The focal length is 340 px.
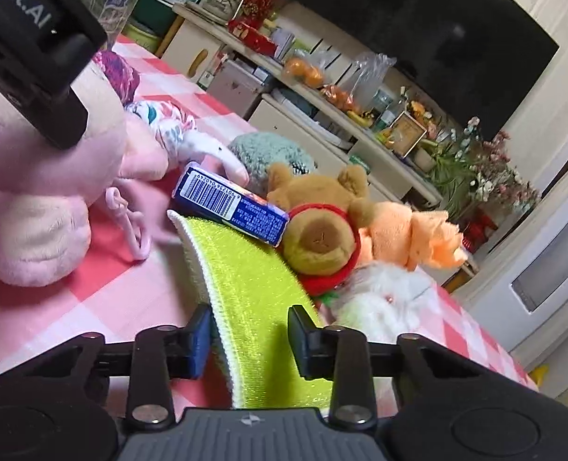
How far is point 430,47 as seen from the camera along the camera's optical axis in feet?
4.078

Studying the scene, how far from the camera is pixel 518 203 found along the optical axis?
121.7 cm

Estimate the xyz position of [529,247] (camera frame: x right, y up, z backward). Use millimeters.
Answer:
(968, -66, -1112)

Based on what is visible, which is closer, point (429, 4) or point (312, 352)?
point (312, 352)

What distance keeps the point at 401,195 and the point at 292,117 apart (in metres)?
0.516

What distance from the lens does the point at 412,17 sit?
1.217 meters

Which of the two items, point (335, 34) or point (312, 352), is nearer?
point (312, 352)

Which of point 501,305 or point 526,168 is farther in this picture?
point 526,168

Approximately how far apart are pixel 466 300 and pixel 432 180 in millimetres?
513

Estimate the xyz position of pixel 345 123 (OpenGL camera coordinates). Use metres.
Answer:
(0.231, 0.397, -1.240)

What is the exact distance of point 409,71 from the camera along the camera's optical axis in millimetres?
1310

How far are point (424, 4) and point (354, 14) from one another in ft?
1.052

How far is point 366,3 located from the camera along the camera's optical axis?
1252mm

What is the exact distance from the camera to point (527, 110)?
1.227 m

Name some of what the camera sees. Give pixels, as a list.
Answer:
- green cloth (243,280)
- small carton (229,204)

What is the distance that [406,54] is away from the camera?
1.287 m

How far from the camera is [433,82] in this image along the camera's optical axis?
129.4 cm

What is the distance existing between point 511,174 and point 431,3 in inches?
32.09
